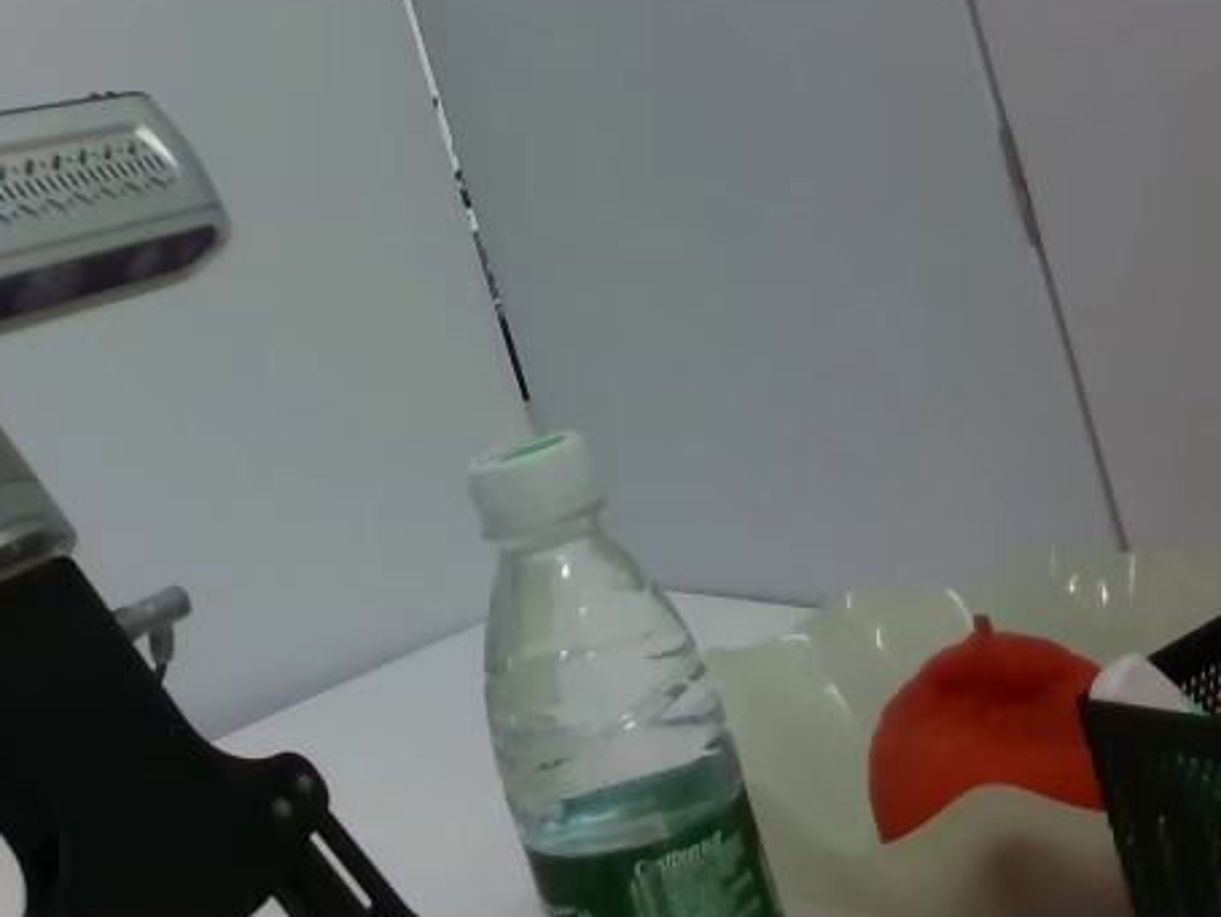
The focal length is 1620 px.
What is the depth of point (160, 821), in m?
0.38
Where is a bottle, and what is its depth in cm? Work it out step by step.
Pixel: (606, 738)
Edge pixels: (493, 744), (715, 680)
Size in pixels = √((715 − 493)² + (744 − 680)²) = 231 px
Real size ≈ 5.8 cm
Distance = focal length × real size / size in pixels = 1620 × 5.8 / 231 = 40.7 cm
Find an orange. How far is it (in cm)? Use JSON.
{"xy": [977, 738], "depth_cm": 46.8}
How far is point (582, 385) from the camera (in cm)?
94.2
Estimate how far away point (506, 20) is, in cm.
89.7
